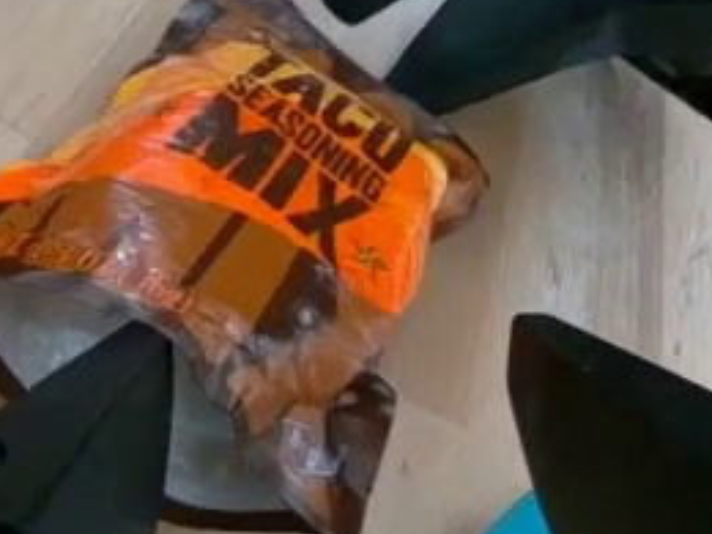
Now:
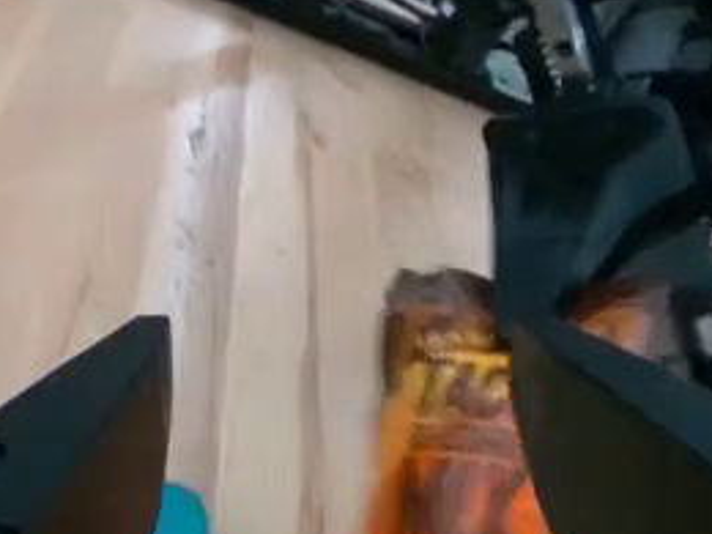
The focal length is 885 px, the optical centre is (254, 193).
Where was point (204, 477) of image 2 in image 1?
hidden
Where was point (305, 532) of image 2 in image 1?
out of view
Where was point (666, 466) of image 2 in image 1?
on the gripper
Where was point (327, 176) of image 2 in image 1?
out of view
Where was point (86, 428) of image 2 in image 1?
on the gripper
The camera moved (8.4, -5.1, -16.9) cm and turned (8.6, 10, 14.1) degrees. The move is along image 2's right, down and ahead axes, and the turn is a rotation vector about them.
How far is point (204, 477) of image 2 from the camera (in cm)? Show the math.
Match in image 1: hidden, so can't triangulate
Depth ≈ 35.5 cm
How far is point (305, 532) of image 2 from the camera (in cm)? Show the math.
Match in image 1: out of view, so can't triangulate
Depth ≈ 35.5 cm
